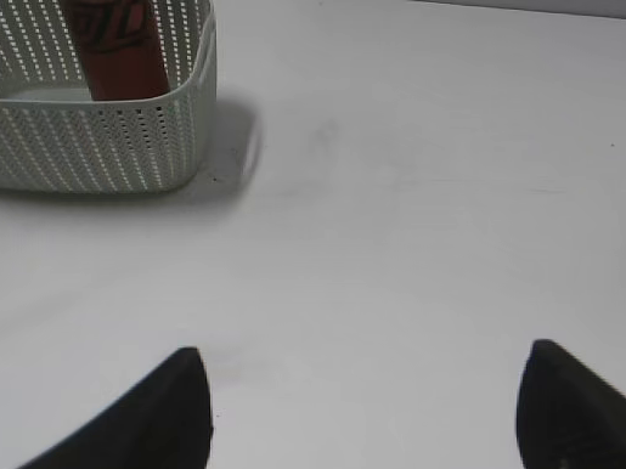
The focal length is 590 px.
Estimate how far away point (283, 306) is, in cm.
37.1
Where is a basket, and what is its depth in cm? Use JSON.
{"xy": [118, 135], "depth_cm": 37.0}
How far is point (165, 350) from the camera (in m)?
0.349
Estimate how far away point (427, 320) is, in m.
0.367
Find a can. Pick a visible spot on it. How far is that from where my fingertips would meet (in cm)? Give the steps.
Where the fingertips would meet: at (368, 394), depth: about 12.1 cm
Can: at (120, 50), depth: about 37.7 cm
Ahead = object depth - fingertip depth = 37.7 - 12.1 = 25.6 cm
Right of the fingertips: about -15.8 cm
Down from the fingertips: about -16.3 cm
Distance = sqrt(ahead^2 + right^2 + down^2) = sqrt(25.6^2 + (-15.8)^2 + (-16.3)^2) = 34.2 cm
